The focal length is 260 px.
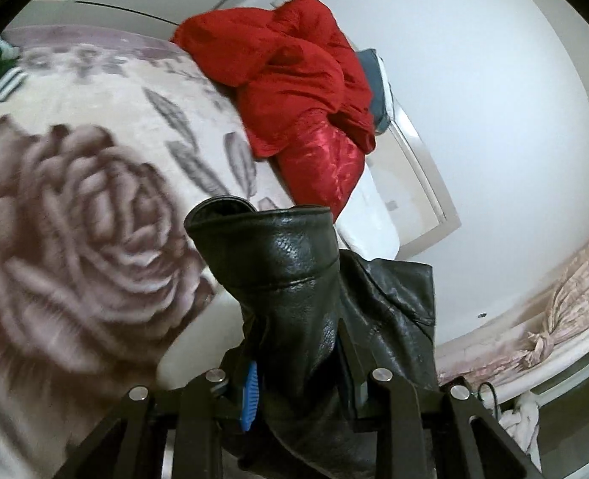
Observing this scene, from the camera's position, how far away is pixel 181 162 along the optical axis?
0.458 m

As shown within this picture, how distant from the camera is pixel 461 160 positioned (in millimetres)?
1100

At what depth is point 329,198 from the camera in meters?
0.772

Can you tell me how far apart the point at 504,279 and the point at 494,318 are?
257 millimetres

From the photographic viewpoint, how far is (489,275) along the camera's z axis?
125.8 centimetres

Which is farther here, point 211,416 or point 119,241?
point 119,241

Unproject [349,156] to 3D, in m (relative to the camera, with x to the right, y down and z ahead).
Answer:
(0.192, -0.291, 0.865)

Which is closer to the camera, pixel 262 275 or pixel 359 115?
pixel 262 275

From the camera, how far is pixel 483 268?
4.121 feet

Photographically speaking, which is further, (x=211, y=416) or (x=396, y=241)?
(x=396, y=241)

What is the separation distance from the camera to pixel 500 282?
1.247 meters

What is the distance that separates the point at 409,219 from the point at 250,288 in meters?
1.300

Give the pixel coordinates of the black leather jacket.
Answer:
[293,292]

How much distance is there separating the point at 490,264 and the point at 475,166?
0.596 m

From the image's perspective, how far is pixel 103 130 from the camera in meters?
0.312

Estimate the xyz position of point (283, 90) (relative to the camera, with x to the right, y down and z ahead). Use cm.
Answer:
(-3.3, -43.9, 67.3)

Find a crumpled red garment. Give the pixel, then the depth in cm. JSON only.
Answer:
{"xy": [297, 80], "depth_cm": 66.8}

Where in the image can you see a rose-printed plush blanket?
(64, 232)

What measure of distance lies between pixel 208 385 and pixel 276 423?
0.156 ft

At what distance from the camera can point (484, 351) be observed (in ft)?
3.228
